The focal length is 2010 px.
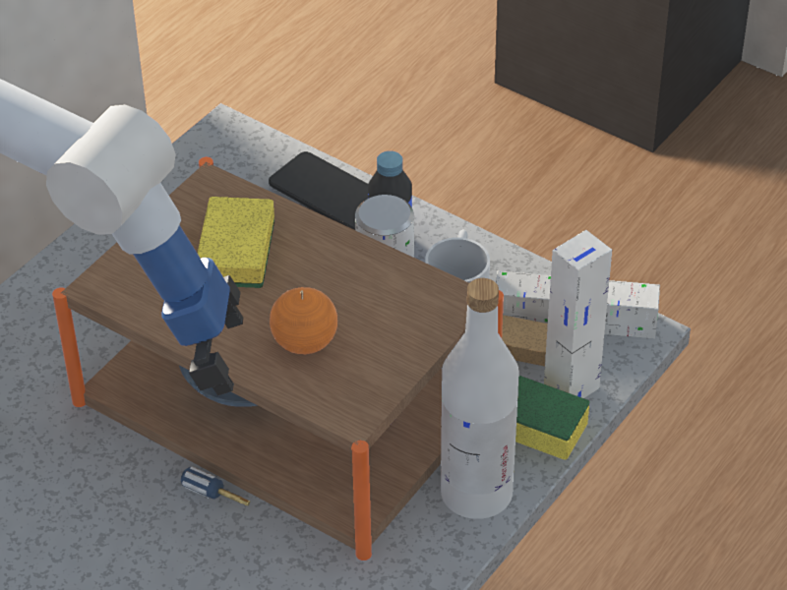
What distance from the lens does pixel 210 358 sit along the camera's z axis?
68.48 inches

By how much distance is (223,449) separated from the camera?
214.0 centimetres

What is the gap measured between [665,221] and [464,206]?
1.085 feet

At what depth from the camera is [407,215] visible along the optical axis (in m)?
2.242

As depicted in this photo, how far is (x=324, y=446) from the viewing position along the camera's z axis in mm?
2142

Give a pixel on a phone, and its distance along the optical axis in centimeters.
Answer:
[321, 187], 244.7 centimeters

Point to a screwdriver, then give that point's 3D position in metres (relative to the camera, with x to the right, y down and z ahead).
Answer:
(208, 485), at (-0.194, 0.199, 2.102)

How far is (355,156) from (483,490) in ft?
4.696

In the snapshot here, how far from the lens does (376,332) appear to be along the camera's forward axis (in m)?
2.049

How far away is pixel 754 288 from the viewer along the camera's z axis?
3.182 m

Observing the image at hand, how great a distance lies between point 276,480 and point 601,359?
1.241ft

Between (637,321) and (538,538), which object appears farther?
(538,538)

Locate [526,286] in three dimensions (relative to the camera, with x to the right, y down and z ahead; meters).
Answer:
(0.150, -0.009, 2.265)

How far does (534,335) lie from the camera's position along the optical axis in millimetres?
2246

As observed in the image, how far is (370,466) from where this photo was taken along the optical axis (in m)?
2.122

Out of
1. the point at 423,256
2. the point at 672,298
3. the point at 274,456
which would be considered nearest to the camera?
the point at 274,456

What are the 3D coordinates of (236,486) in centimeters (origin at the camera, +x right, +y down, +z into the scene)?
(-16.6, 20.3, 212.7)

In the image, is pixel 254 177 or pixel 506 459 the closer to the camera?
pixel 506 459

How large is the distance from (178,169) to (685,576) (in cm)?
91.6
